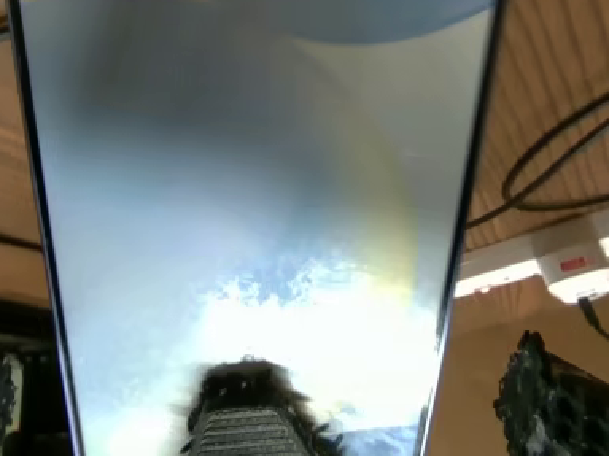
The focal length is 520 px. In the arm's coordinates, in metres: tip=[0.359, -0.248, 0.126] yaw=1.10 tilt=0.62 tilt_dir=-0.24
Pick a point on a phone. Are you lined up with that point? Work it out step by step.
Phone: pixel (213, 170)
Where the gripper would land if it went straight down: (260, 365)
Error right in the image ≈ -0.003 m
Error up in the image ≈ 0.034 m
Image right, in the arm's axes = (cos(yaw), sin(yaw)) = (cos(1.10), sin(1.10)) = (0.454, 0.891)
Image up, in the arm's axes = (-sin(yaw), cos(yaw)) = (-0.891, 0.454)
Move = error right × image right + error up × image up = -0.003 × (0.454, 0.891) + 0.034 × (-0.891, 0.454) = (-0.032, 0.013) m
Target = tip + move = (0.359, -0.248) + (-0.032, 0.013) = (0.327, -0.235) m
Distance to move = √((-0.032)² + 0.013²) = 0.035 m
Lined up (within 0.02 m)? 0.035 ≥ 0.02, so no
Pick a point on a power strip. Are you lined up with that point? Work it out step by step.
Power strip: pixel (563, 255)
Where the gripper would land if it went straight down: (260, 365)
Error right in the image ≈ 0.260 m
Error up in the image ≈ -0.287 m, ignoring height (the point only appears above the landing spot because of the viewpoint)
Image right, in the arm's axes = (cos(yaw), sin(yaw)) = (cos(1.10), sin(1.10)) = (0.454, 0.891)
Image up, in the arm's axes = (-sin(yaw), cos(yaw)) = (-0.891, 0.454)
Move = error right × image right + error up × image up = 0.260 × (0.454, 0.891) + (-0.287) × (-0.891, 0.454) = (0.374, 0.101) m
Target = tip + move = (0.359, -0.248) + (0.374, 0.101) = (0.733, -0.147) m
Distance to move = √(0.374² + 0.101²) = 0.387 m
Lined up (within 0.02 m)? 0.387 ≥ 0.02, so no
